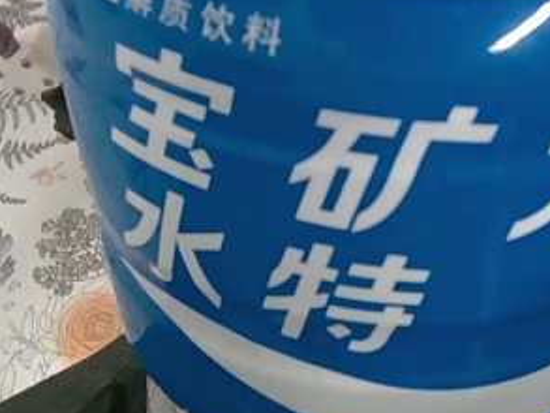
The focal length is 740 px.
So how far away from us is the blue-labelled bottle at (x=395, y=147) in this picture? Use a full sentence. The picture puts the blue-labelled bottle at (x=395, y=147) at a depth of 4.9 centimetres.
How far is point (x=509, y=389) from me, looking through this camera? Use a full sentence. Relative to the camera, point (x=509, y=389) sits at a depth of 6.5 centimetres.
How far into the scene is point (x=361, y=147), counting from the camera? Use a full sentence. Judging by eye, point (x=361, y=147) is 5.0 centimetres from the camera.
Compute the depth of point (x=419, y=321) in camera coordinates. Use a full sentence. From where the picture was taken, point (x=419, y=321) is about 5.7 centimetres away.
Camera-to-point (x=49, y=263) range? Use a full sentence. Point (x=49, y=263) appears at a camera distance of 39.7 centimetres.
Looking at this photo, what's the depth of point (x=306, y=363)? Use a full sentence. In this image, the depth of point (x=306, y=363) is roughly 6.2 centimetres.
distance camera point (x=179, y=318)
Use a full sentence. From the lens, point (x=179, y=318) is about 6.5 centimetres away.
